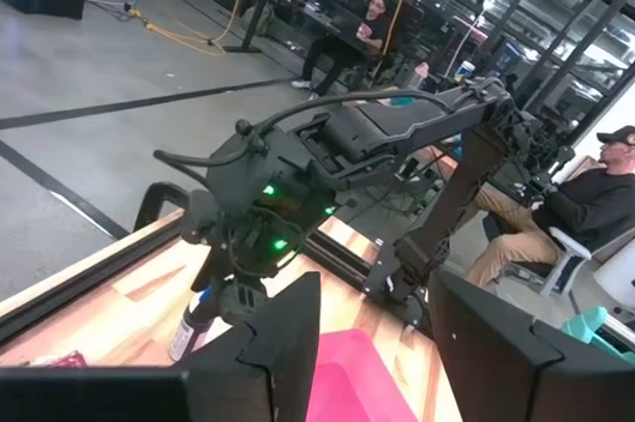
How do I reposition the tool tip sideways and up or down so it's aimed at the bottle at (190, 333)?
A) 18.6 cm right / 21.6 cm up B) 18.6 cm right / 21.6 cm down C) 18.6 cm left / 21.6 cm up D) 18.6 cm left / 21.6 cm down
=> D)
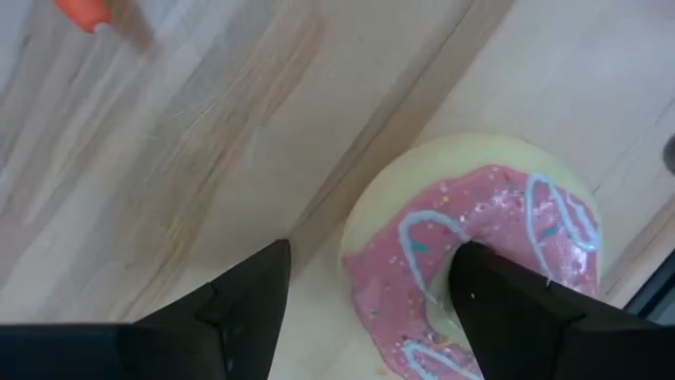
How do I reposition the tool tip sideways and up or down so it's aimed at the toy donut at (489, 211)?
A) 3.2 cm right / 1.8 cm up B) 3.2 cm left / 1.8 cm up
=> A)
